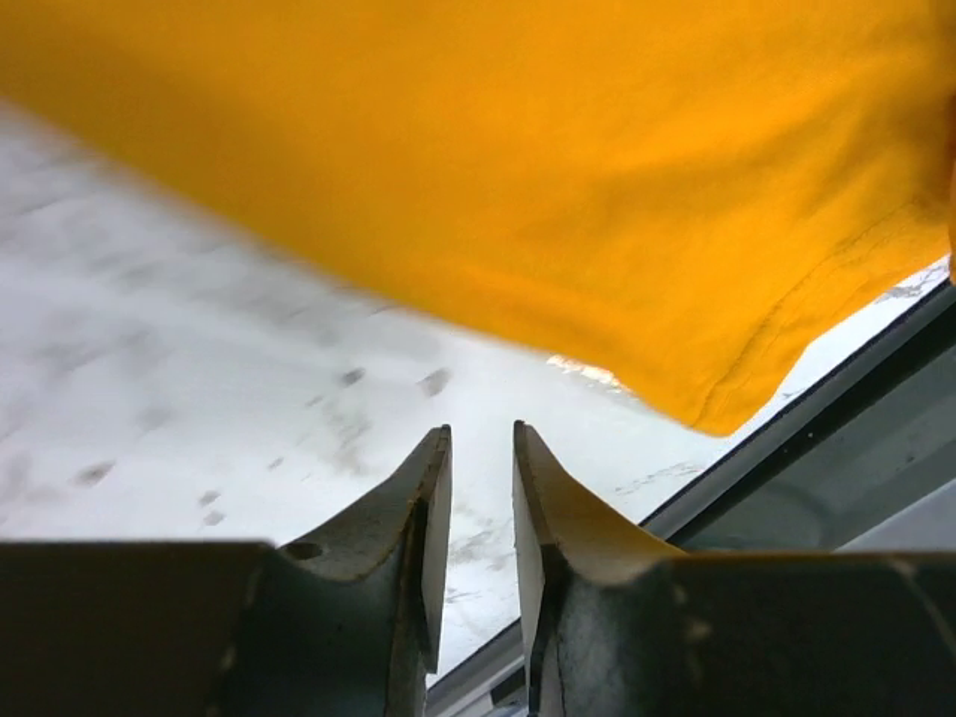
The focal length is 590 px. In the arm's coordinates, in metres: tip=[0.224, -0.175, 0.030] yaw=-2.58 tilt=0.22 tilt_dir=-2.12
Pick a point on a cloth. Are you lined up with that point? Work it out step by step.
Cloth: pixel (655, 193)
Going straight down, the gripper lands at: (460, 353)
Gap right in the image: about 0.046 m
Gap up in the image: about 0.050 m
Image right, in the arm's axes = (cos(yaw), sin(yaw)) = (cos(-2.58), sin(-2.58)) = (-0.846, -0.533)
Image up, in the arm's axes = (-sin(yaw), cos(yaw)) = (0.533, -0.846)
Move = gap right * image right + gap up * image up = 0.046 * (-0.846, -0.533) + 0.050 * (0.533, -0.846) = (-0.012, -0.067) m
Goal = tip + move = (0.224, -0.175) + (-0.012, -0.067) = (0.212, -0.242) m
Distance to move = sqrt((-0.012)^2 + (-0.067)^2) = 0.068 m
Lined up (within 0.02 m)? 0.068 >= 0.02, so no
